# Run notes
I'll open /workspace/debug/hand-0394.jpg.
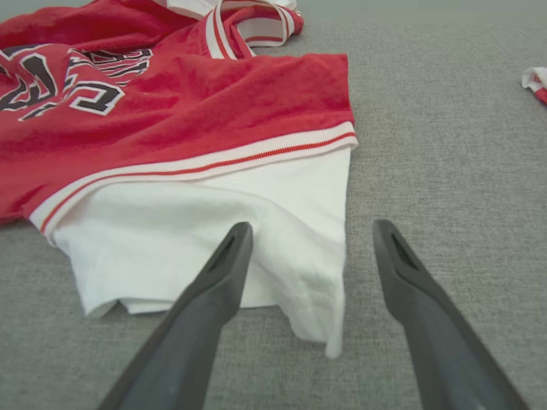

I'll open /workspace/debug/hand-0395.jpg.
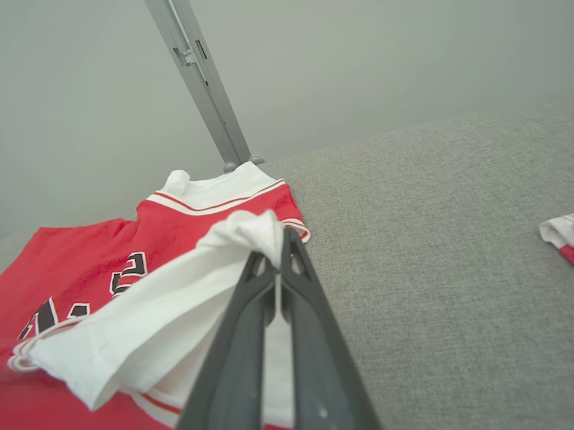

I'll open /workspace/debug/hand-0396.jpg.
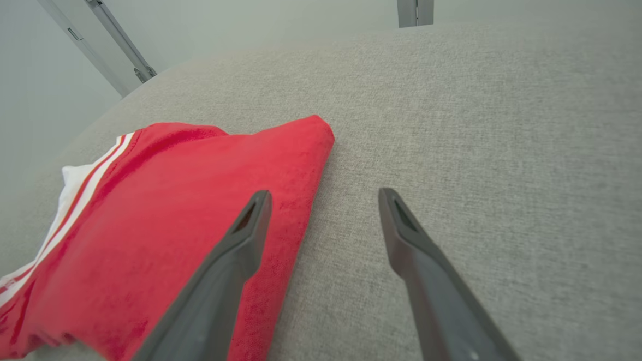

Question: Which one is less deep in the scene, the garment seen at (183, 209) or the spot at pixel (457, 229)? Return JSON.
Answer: {"estimate": "spot at pixel (457, 229)"}

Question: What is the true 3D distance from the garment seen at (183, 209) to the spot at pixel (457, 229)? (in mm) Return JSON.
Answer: {"estimate_mm": 142}

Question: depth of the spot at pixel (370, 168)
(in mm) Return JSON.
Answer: {"estimate_mm": 165}

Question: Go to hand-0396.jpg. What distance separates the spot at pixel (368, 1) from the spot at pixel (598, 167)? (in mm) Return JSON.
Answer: {"estimate_mm": 594}

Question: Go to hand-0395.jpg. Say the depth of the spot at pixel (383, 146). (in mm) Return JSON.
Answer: {"estimate_mm": 328}

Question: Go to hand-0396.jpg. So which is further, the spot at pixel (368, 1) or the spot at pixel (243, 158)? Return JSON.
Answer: {"estimate": "spot at pixel (368, 1)"}

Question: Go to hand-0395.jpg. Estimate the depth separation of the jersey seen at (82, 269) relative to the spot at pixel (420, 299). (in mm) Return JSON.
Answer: {"estimate_mm": 104}

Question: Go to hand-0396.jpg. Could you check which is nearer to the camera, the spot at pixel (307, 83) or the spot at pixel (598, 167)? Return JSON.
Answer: {"estimate": "spot at pixel (598, 167)"}

